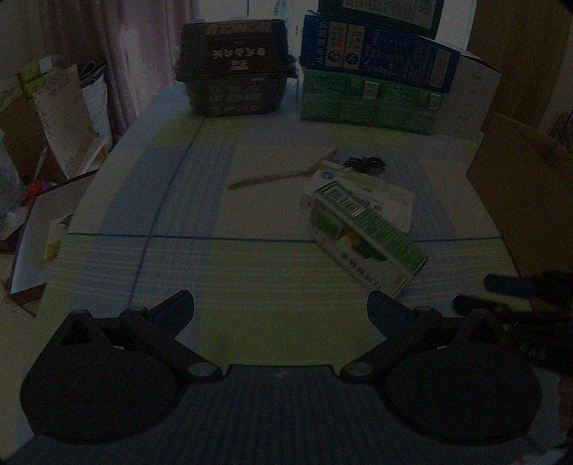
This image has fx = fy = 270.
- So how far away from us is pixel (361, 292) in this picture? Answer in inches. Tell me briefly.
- The distance between the lens and pixel (361, 292) is 9.2 in.
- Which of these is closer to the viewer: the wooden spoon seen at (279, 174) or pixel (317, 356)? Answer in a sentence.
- Of the wooden spoon seen at (279, 174) and pixel (317, 356), the lower depth value goes to pixel (317, 356).
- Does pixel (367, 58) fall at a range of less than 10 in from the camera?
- No.
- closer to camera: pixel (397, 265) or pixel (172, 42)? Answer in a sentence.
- Between pixel (397, 265) and pixel (172, 42), the one that comes first in depth is pixel (397, 265).
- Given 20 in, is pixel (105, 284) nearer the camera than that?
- Yes.
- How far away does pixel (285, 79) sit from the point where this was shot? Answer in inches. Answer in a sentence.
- The distance from the camera to pixel (285, 79) comes out to 15.5 in.
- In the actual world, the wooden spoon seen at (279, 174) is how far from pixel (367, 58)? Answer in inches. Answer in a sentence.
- Pixel (367, 58) lies at a distance from the wooden spoon seen at (279, 174) of about 9.5 in.
